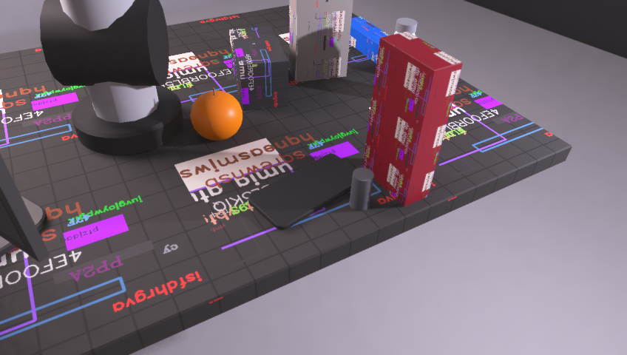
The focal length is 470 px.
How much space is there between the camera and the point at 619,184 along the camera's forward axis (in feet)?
5.996

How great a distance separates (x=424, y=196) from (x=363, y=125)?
0.171 m

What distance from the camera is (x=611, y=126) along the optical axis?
215.5 cm

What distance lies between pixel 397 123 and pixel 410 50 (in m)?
0.082

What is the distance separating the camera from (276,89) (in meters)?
0.704

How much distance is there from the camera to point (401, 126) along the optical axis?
1.699 feet

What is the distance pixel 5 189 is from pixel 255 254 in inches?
10.13

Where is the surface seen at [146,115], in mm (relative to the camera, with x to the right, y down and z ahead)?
(-224, -84, 628)

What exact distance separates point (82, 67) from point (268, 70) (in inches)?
9.66

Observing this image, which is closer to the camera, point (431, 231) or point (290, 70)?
point (290, 70)

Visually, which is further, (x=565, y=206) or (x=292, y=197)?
(x=565, y=206)

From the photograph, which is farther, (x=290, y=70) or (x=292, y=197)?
(x=290, y=70)

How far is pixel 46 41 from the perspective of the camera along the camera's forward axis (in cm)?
53.1

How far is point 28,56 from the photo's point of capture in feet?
2.704

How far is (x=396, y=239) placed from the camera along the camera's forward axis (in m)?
1.557

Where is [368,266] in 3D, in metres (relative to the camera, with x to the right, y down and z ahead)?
(0.173, 0.280, 1.466)

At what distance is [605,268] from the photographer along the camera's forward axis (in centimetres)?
149.5
